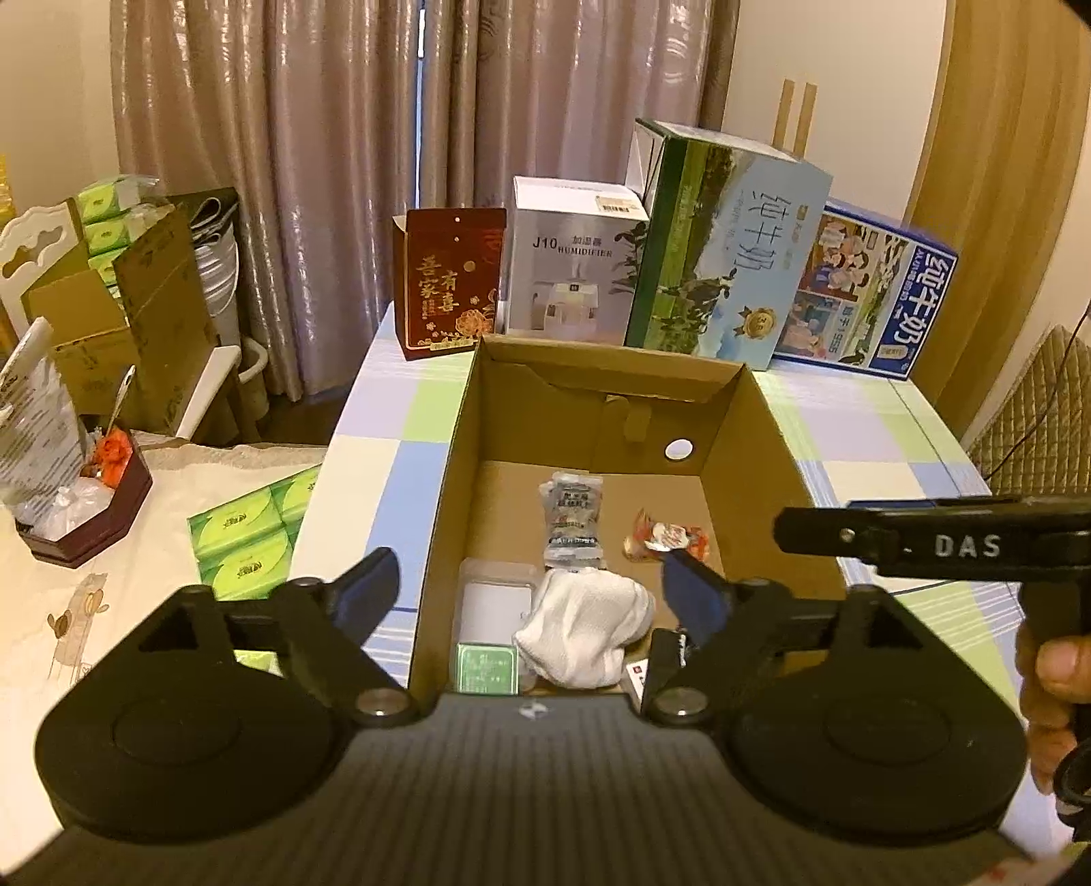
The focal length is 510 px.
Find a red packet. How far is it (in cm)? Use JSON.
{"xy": [444, 250], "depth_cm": 48.7}
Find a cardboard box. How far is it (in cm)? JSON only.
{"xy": [873, 287], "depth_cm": 55.4}
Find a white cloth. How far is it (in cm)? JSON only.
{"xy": [585, 613], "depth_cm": 28.2}
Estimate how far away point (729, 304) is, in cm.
54.2
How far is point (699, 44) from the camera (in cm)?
102.2
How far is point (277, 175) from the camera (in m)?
1.186
